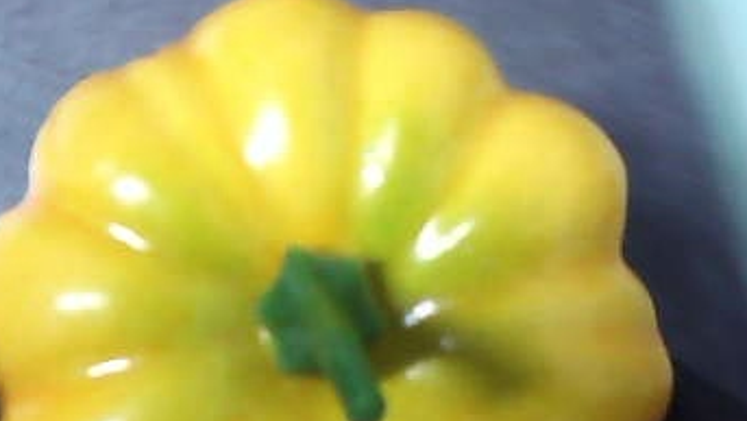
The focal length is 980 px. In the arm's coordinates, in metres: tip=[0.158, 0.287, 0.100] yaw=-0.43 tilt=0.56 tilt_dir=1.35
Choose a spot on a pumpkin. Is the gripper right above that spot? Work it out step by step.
Pumpkin: pixel (323, 328)
Where the gripper would land: (325, 385)
Gap right in the image ≈ 0.005 m
Gap up in the image ≈ 0.007 m
Image right, in the arm's axes = (cos(yaw), sin(yaw)) = (cos(-0.43), sin(-0.43)) = (0.909, -0.417)
Image up, in the arm's axes = (-sin(yaw), cos(yaw)) = (0.417, 0.909)
Move = gap right × image right + gap up × image up = 0.005 × (0.909, -0.417) + 0.007 × (0.417, 0.909) = (0.007, 0.004) m
Goal = tip + move = (0.158, 0.287) + (0.007, 0.004) = (0.165, 0.291) m
Distance to move = √(0.007² + 0.004²) = 0.008 m
Lined up (within 0.02 m)? 0.008 < 0.02, so yes
